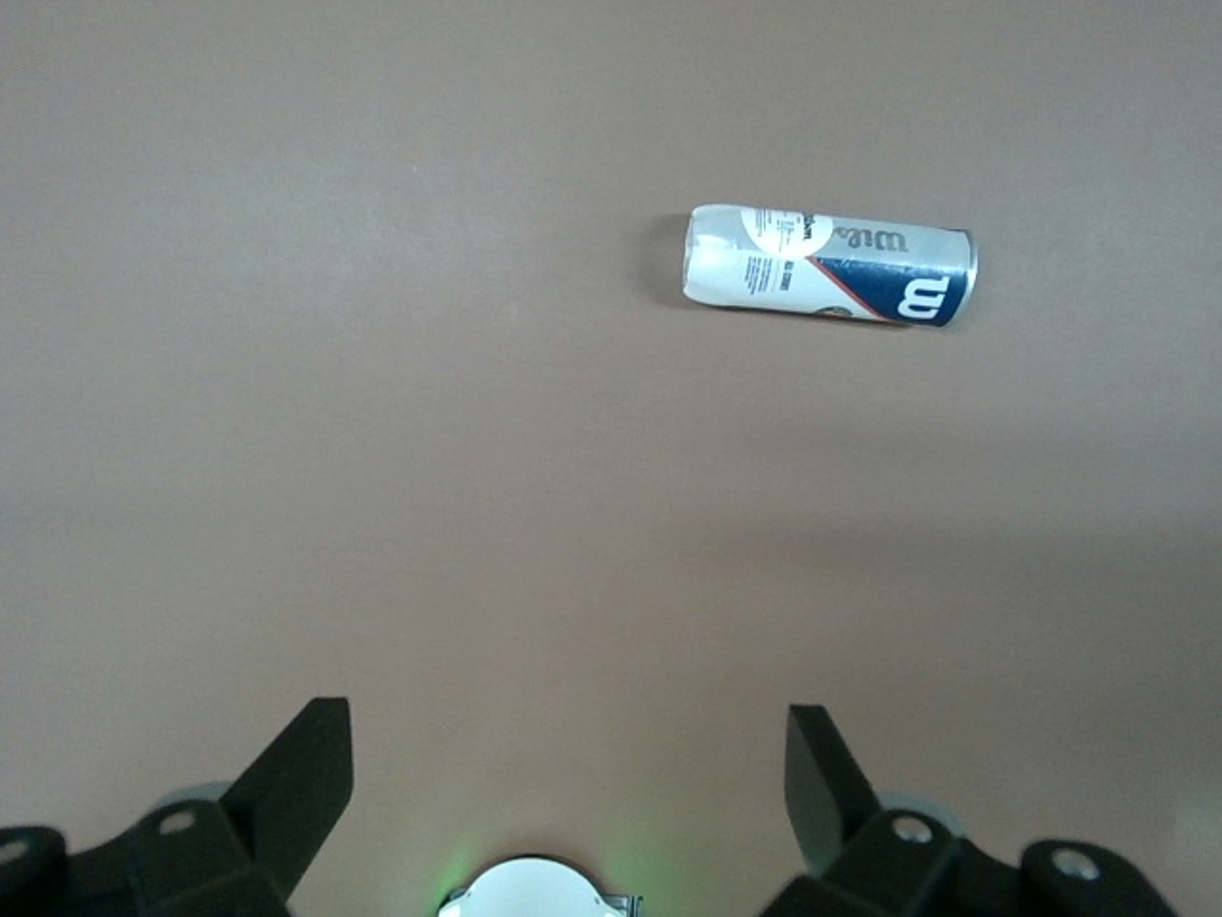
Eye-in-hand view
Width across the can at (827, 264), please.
74 millimeters

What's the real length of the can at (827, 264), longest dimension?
216 millimeters

